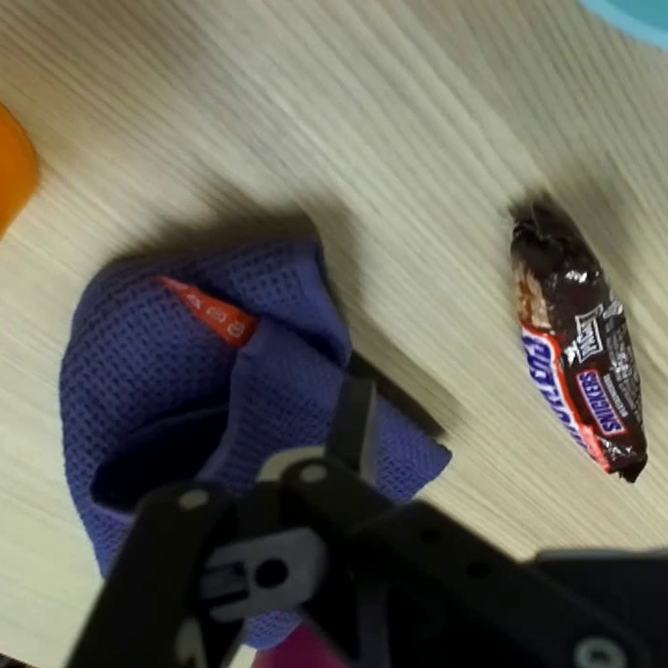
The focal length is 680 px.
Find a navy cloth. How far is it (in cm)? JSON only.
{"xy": [146, 372], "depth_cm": 25.8}
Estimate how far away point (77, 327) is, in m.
0.26
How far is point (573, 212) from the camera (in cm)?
23.5
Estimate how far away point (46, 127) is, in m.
0.23
